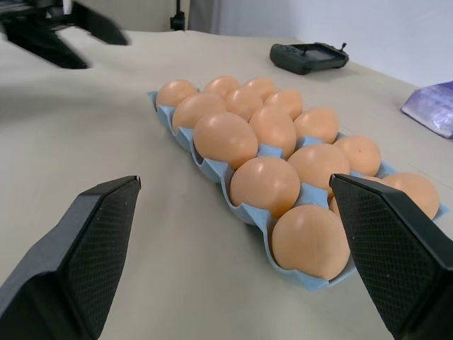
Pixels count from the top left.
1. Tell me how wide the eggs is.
4.4 cm
